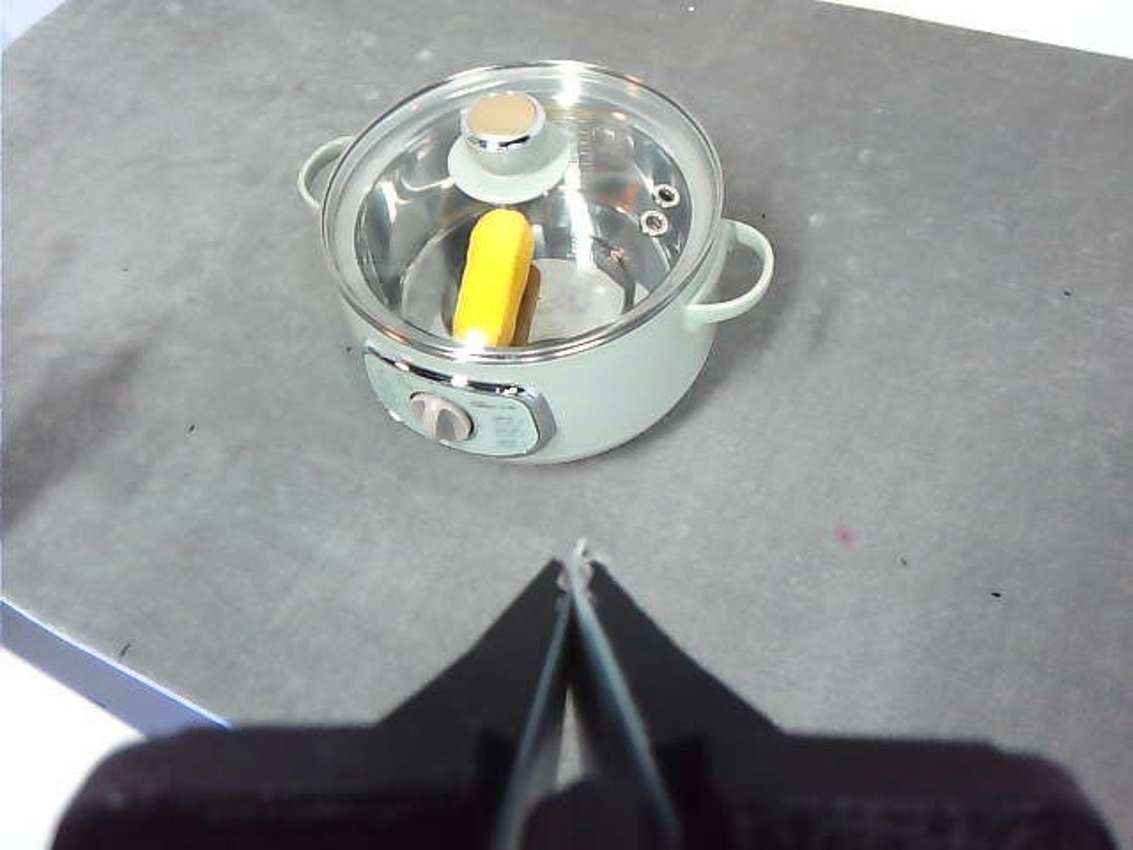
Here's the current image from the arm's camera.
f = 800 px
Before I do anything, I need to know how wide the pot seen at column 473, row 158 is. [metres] 0.239
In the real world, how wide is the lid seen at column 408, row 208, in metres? 0.237
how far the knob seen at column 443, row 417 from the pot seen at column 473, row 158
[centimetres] 14.6
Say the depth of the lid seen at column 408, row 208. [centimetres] 53.5
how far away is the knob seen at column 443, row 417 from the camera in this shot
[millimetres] 454
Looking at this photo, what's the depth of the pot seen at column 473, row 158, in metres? 0.447
